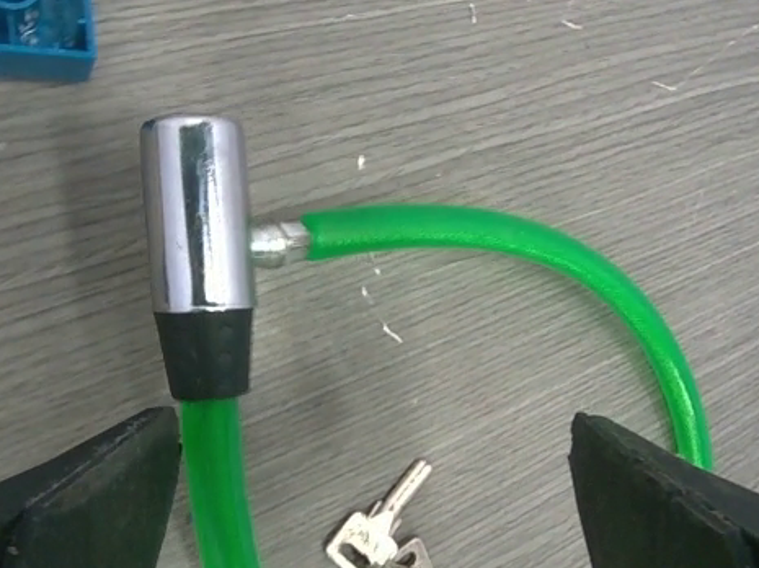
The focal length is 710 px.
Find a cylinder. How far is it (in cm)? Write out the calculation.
Position in the image: (190, 146)
Edge pixels: (191, 117), (202, 311)
Span in the image = sqrt((202 - 191)**2 + (311 - 117)**2) = 194 px
True span ~ 3.9 cm
Depth = focal length * true span / span in the image = 710 * 3.9 / 194 = 14.3 cm
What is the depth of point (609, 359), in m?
0.254
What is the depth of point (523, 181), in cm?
23.3
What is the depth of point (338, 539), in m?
0.205
